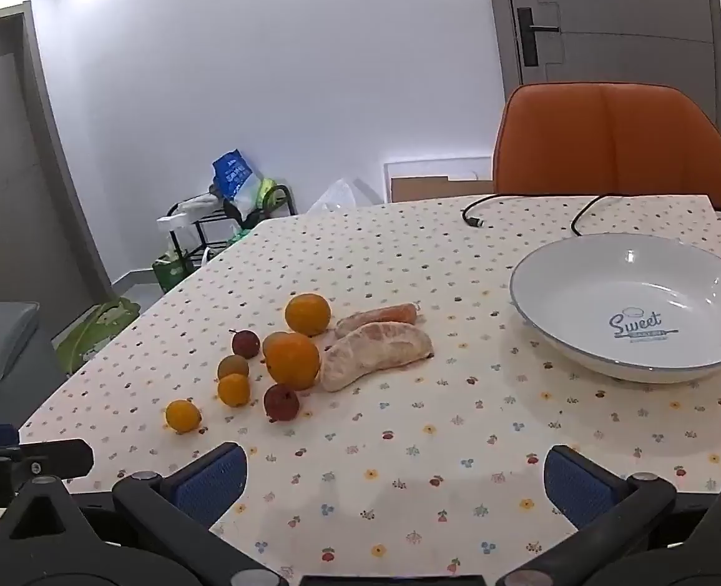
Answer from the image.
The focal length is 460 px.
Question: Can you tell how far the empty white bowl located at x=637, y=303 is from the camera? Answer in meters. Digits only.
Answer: 0.34

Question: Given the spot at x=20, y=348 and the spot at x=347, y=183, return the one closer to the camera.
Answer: spot at x=20, y=348

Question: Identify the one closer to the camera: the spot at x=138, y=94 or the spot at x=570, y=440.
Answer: spot at x=570, y=440

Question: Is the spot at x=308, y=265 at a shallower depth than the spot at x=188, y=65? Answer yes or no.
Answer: yes

